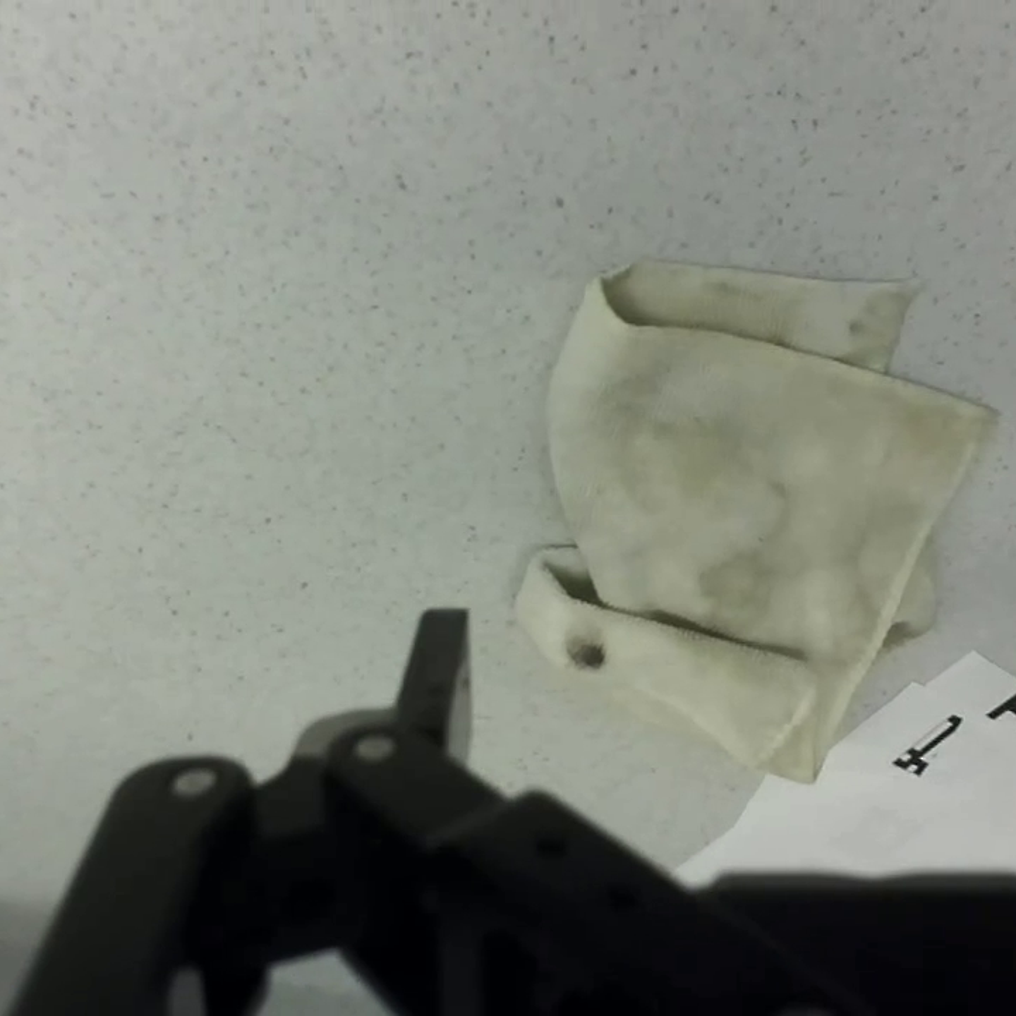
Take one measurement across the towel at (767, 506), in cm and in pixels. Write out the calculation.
Real size: about 15.2 cm
Opposite edges: (549, 439), (926, 556)
Size in the image = sqrt((926 - 549)^2 + (556 - 439)^2) = 395 px
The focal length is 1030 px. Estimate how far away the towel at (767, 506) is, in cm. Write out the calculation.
Depth = focal length * real size / size in the image = 1030 * 15.2 / 395 = 39.6 cm
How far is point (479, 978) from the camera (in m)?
0.10
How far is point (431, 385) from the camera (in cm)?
36.2
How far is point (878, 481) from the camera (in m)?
0.38
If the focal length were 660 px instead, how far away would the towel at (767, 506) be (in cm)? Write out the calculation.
Depth = focal length * real size / size in the image = 660 * 15.2 / 395 = 25.4 cm
